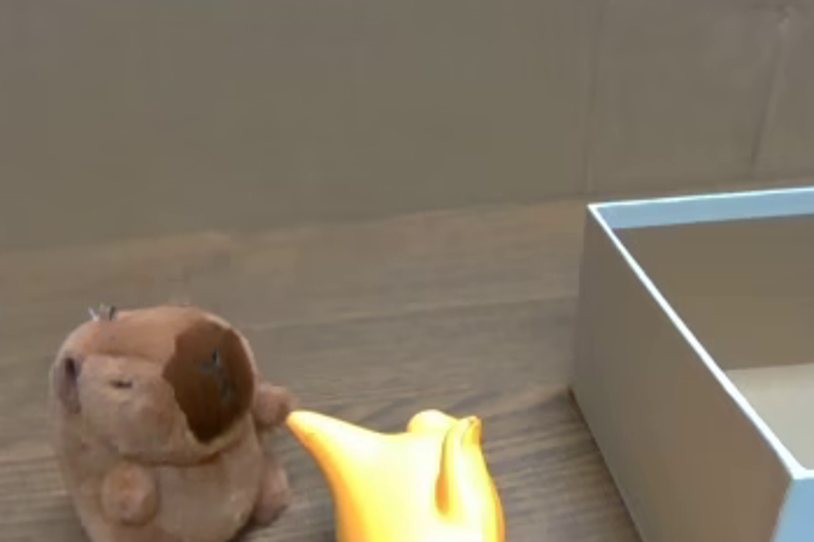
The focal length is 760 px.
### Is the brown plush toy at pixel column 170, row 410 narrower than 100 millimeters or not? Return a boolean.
True

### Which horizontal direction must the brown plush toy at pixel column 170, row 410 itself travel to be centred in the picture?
Right

